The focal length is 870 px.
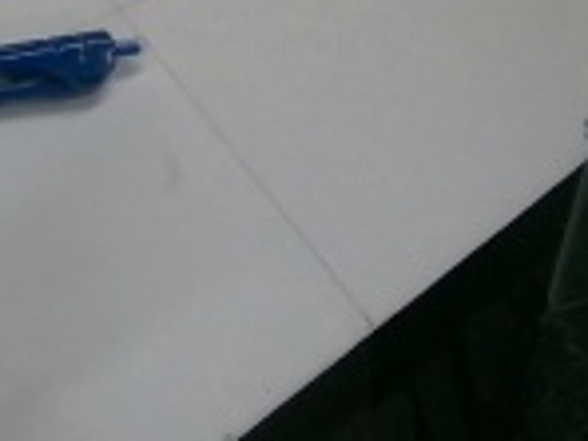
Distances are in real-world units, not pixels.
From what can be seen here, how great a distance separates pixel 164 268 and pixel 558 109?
0.147 m

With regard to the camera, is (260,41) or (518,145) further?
(518,145)

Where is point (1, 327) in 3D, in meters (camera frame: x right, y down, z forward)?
(-0.063, 0.024, 0.179)

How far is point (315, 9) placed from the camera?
26.6 cm

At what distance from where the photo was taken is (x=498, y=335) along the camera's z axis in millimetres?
322

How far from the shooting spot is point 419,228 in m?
0.245

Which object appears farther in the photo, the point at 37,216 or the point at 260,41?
the point at 260,41

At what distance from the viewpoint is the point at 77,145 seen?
8.20 inches

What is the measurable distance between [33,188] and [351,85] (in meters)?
0.102

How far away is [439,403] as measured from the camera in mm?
306

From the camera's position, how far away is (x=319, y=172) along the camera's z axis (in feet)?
0.783

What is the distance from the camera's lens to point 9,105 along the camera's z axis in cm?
20.5

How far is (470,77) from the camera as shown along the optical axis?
0.282 meters

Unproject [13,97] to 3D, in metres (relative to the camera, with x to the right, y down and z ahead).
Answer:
(-0.068, -0.031, 0.204)

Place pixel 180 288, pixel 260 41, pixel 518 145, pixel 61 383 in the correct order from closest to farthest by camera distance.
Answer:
pixel 61 383
pixel 180 288
pixel 260 41
pixel 518 145

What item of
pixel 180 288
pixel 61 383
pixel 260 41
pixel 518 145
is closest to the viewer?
pixel 61 383

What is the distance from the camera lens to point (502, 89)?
285 mm

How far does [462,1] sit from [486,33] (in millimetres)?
13

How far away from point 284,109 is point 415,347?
0.109m

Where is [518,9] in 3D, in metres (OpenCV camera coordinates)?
(0.070, -0.069, 0.306)

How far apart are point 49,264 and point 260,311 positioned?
0.052 m

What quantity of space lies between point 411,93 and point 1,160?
125 mm
